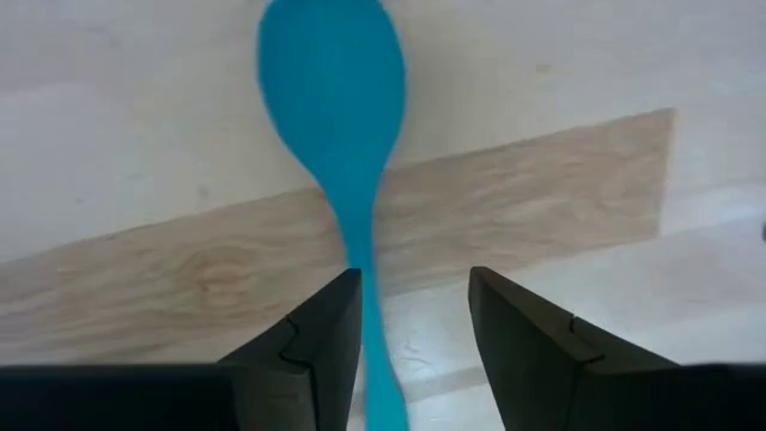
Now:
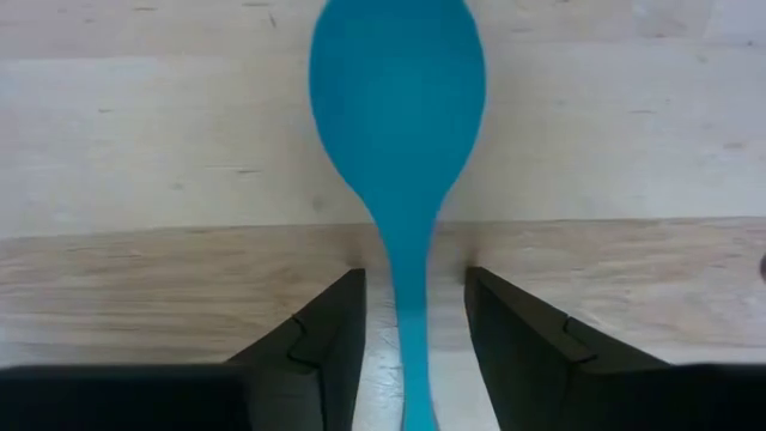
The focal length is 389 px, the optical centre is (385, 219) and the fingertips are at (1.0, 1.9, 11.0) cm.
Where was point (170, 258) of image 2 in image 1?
[92, 267]
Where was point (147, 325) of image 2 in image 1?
[90, 333]
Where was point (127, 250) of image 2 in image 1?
[51, 269]
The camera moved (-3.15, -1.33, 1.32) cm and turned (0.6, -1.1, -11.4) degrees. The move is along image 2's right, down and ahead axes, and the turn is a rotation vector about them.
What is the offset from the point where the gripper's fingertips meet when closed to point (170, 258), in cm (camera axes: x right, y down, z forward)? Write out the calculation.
Match in image 1: (92, 267)
Lens distortion: small
With the camera's turn undone = (92, 267) rotated by (-0.6, 1.1, 11.4) degrees = (99, 213)
Disparity in x = 99 − 170 = -71 px
Pixels from centre = 99 − 385 = -286 px
Depth = (focal length × move right − pixels from centre × move ahead) ÷ disparity = (389 × (-3.15) − (-286) × 1.32) ÷ (-71) = (-1225.35 − (-377.52)) ÷ (-71) = -847.83 ÷ (-71) = 11.9 cm
Right of the camera = (x − centre x) × depth ÷ focal length = (170 − 385) × 11.9 ÷ 389 = -6.6 cm
Down from the camera = (y − centre y) × depth ÷ focal length = (258 − 219) × 11.9 ÷ 389 = 1.2 cm
Offset = (right, down, depth) − fingertips = (-6.6, 1.2, 11.9) − (1.0, 1.9, 11.0) = (-7.6, -0.7, 0.9) cm
Between the fingers? no
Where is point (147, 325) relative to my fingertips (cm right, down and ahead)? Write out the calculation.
Match in image 1: (90, 333)
Lens distortion: small
With the camera's turn undone = (90, 333) rotated by (-0.6, 1.1, 11.4) degrees = (84, 277)
Disparity in x = 84 − 147 = -63 px
Pixels from centre = 84 − 385 = -301 px
Depth = (focal length × move right − pixels from centre × move ahead) ÷ disparity = (389 × (-3.15) − (-301) × 1.32) ÷ (-63) = (-1225.35 − (-397.32)) ÷ (-63) = -828.03 ÷ (-63) = 13.1 cm
Right of the camera = (x − centre x) × depth ÷ focal length = (147 − 385) × 13.1 ÷ 389 = -8.0 cm
Down from the camera = (y − centre y) × depth ÷ focal length = (325 − 219) × 13.1 ÷ 389 = 3.6 cm
Offset = (right, down, depth) − fingertips = (-8.0, 3.6, 13.1) − (1.0, 1.9, 11.0) = (-9.0, 1.7, 2.1) cm
Between the fingers? no
